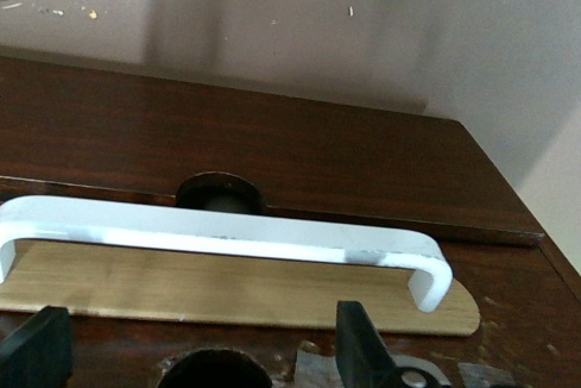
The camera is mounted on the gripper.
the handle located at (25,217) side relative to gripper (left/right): Left.
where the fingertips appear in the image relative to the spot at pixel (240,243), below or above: Below.
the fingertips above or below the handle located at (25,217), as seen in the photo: Below.
